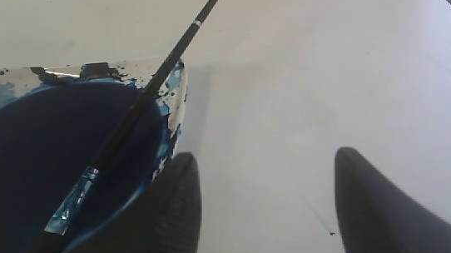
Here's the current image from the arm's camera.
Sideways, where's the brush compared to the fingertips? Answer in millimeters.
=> Left: 143mm
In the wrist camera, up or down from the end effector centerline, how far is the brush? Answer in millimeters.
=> Down: 135mm
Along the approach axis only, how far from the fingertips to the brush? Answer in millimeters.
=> 125mm
